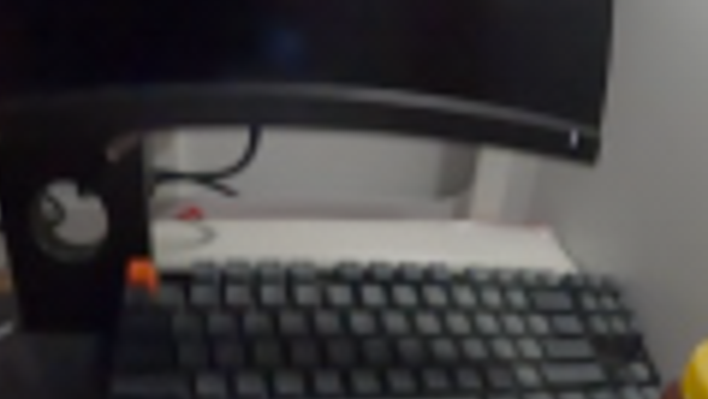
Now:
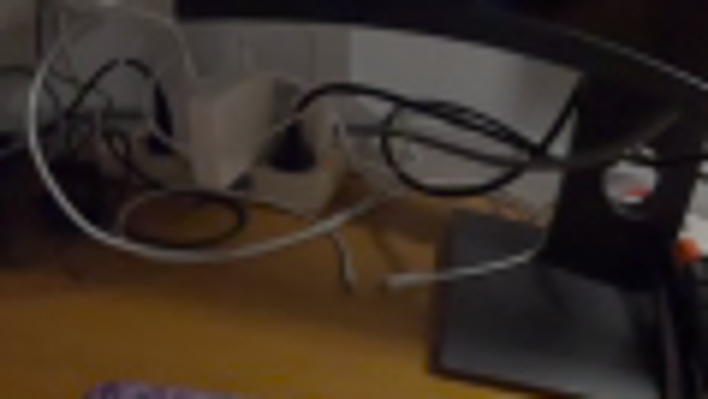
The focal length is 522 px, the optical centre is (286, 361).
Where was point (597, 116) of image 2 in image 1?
[12, 173]
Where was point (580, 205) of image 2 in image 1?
[26, 263]
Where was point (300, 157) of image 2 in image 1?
out of view
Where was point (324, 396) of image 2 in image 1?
out of view
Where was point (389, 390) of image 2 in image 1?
out of view
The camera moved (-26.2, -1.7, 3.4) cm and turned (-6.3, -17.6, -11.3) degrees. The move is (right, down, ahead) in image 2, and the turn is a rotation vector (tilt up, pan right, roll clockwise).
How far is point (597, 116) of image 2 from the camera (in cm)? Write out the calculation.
In image 1: (12, 173)
Lens distortion: too large to triangulate
Estimated depth ≈ 26.7 cm
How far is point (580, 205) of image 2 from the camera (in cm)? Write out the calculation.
In image 1: (26, 263)
Lens distortion: too large to triangulate
Estimated depth ≈ 31.3 cm
